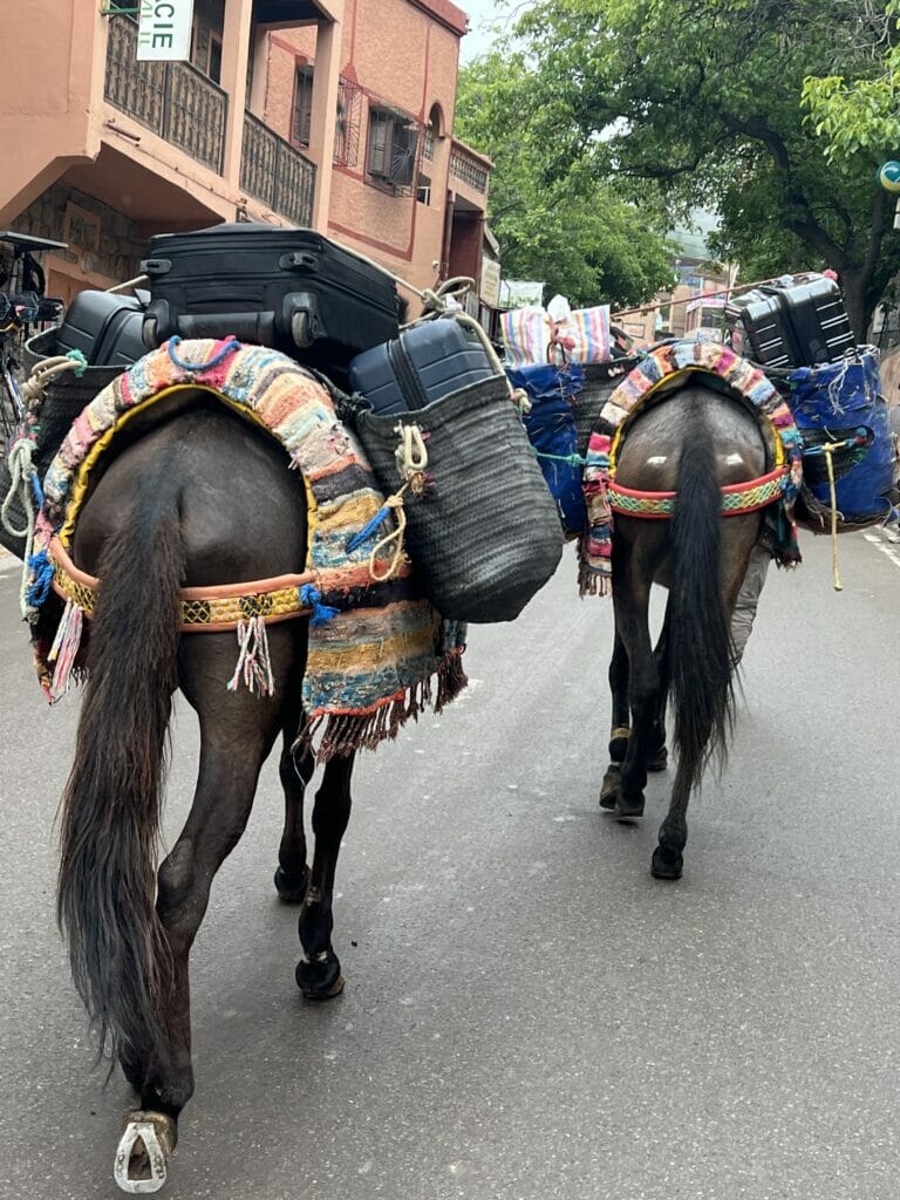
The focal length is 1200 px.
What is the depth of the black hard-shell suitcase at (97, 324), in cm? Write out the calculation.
Edge pixels: (57, 328), (144, 328)
True size ~ 22.3 cm
Size in the image = 144 - 57 = 87 px
Distance = focal length * true size / size in the image = 1200 * 22.3 / 87 = 307.6 cm
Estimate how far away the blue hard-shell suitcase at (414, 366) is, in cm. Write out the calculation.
Edge pixels: (354, 393), (480, 340)
True size ~ 33.0 cm
Size in the image = sqrt((480 - 354)**2 + (393 - 340)**2) = 137 px
Distance = focal length * true size / size in the image = 1200 * 33.0 / 137 = 289.1 cm
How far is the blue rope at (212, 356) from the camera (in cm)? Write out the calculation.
Edge pixels: (166, 348), (239, 349)
True size ~ 15.6 cm
Size in the image = sqrt((239 - 166)**2 + (349 - 348)**2) = 73 px
Distance = focal length * true size / size in the image = 1200 * 15.6 / 73 = 256.4 cm
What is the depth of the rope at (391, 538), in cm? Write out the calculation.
Edge pixels: (388, 497), (388, 581)
True size ~ 18.7 cm
Size in the image = 581 - 497 = 84 px
Distance = focal length * true size / size in the image = 1200 * 18.7 / 84 = 267.1 cm
